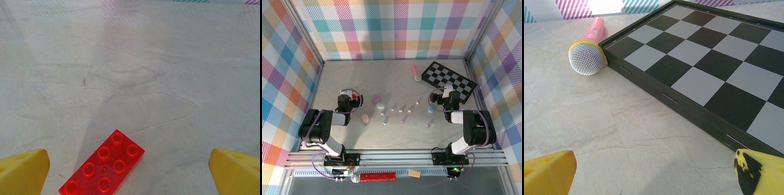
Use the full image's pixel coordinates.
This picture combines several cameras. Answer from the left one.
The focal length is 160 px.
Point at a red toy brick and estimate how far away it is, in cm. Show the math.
Pixel: (103, 166)
Edges: (88, 158), (118, 187)
Span in pixels = √((118 − 88)² + (187 − 158)²) = 42 px
Actual span ≈ 3.1 cm
Distance from the camera = focal length × actual span ÷ span in pixels = 160 × 3.1 ÷ 42 = 11.8 cm
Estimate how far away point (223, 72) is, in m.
0.222
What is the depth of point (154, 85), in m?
0.203
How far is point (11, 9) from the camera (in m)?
0.316
